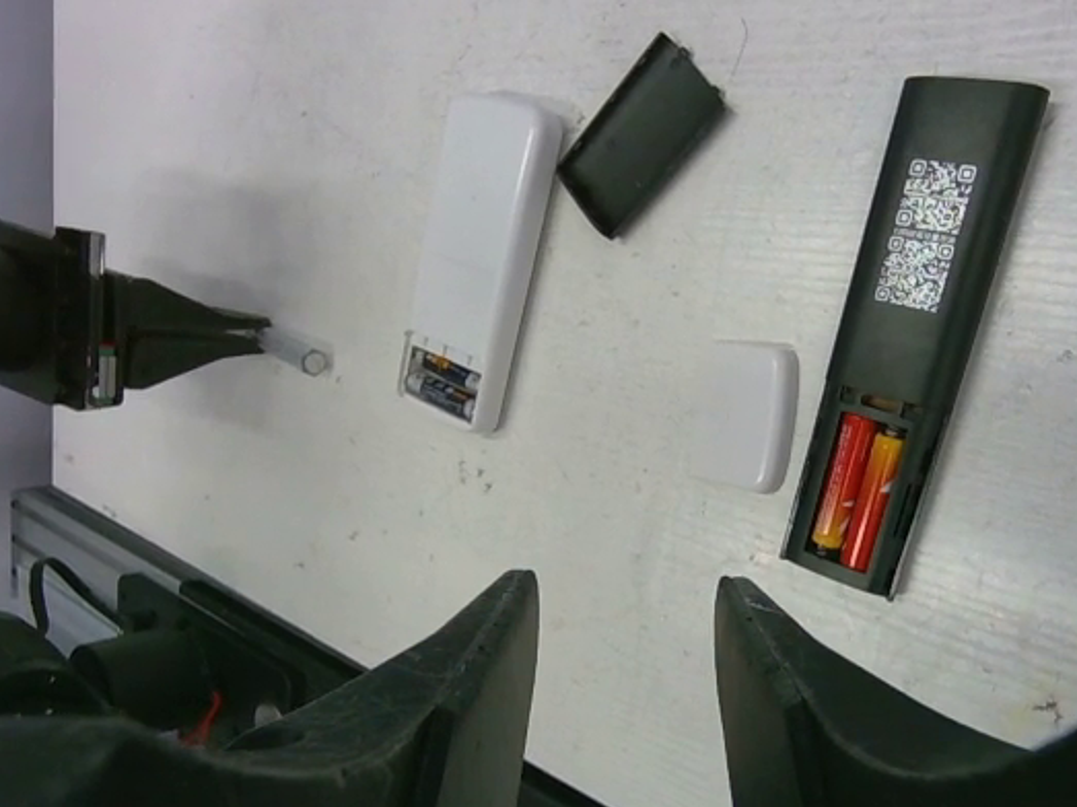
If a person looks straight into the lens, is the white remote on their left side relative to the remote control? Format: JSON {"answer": "no"}
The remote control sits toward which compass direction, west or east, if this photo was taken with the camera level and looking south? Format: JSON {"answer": "west"}
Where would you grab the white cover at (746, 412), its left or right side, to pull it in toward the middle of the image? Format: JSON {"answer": "left"}
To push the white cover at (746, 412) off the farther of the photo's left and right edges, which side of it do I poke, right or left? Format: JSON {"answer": "right"}
